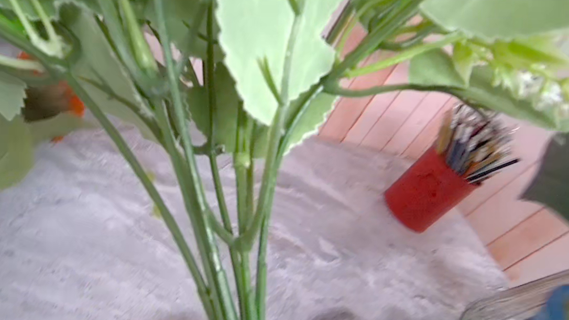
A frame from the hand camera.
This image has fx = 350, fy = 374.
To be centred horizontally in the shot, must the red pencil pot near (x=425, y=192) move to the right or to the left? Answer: Left
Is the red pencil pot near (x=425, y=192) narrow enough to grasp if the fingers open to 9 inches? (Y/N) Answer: Y
